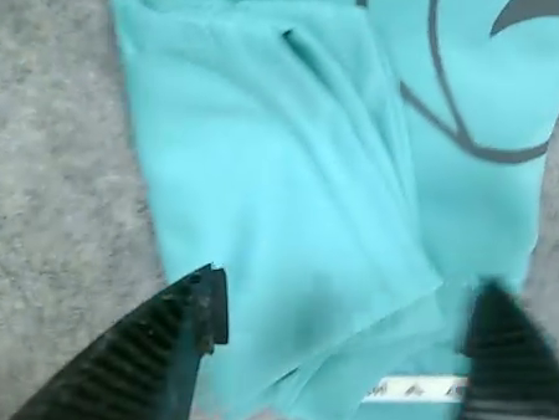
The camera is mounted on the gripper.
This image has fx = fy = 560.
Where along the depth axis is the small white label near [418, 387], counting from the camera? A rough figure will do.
8 in
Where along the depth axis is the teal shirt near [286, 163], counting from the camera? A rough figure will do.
7 in
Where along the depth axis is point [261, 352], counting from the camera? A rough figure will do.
8 in
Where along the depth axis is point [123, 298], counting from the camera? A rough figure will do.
8 in
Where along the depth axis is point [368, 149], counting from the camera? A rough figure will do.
7 in
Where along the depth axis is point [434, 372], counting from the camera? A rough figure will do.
8 in
